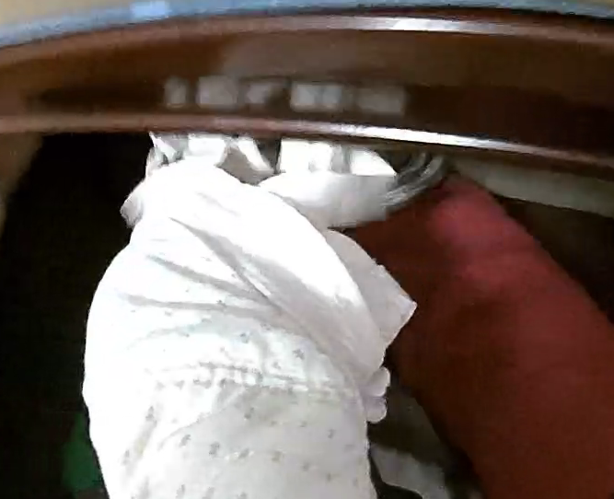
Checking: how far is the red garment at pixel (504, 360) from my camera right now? 179 mm.
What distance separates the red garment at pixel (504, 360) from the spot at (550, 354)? 16 mm.
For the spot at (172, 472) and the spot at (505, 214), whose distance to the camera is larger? The spot at (505, 214).
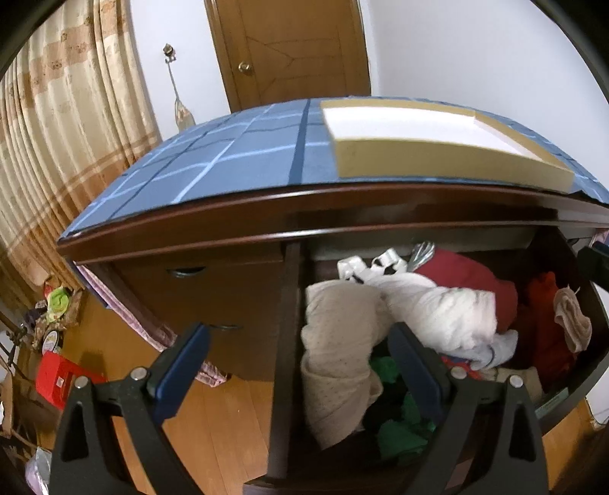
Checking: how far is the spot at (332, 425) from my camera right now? 129 mm.
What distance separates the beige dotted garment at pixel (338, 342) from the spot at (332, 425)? 61 mm.
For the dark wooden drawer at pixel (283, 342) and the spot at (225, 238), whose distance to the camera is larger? The spot at (225, 238).
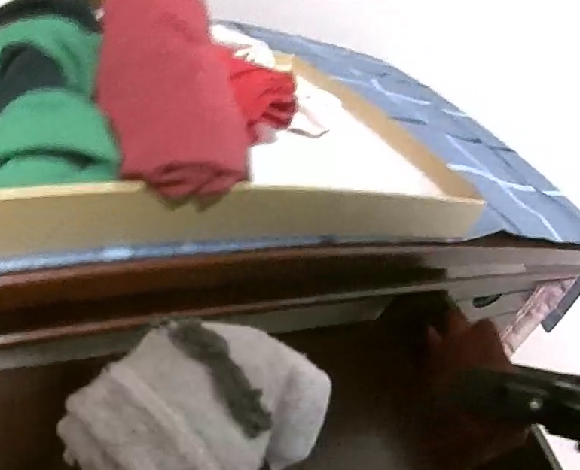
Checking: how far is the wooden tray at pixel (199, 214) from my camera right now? 184 mm.
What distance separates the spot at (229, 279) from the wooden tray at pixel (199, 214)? 42 mm.
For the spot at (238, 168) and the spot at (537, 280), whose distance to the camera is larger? The spot at (537, 280).
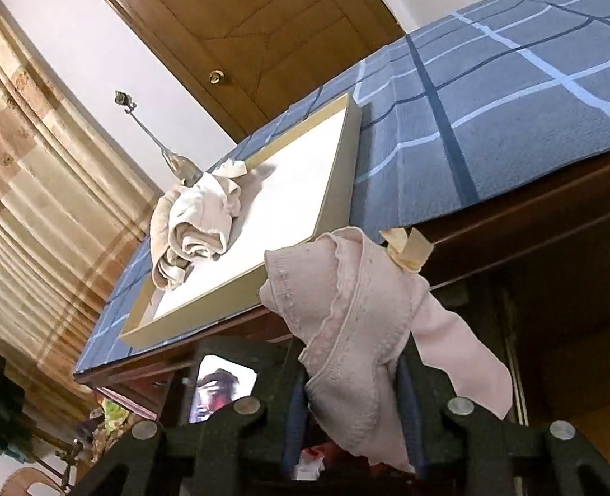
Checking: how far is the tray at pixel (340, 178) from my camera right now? 255 mm.
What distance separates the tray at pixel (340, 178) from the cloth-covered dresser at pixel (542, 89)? 170 mm.
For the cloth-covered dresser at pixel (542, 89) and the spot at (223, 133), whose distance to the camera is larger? The spot at (223, 133).
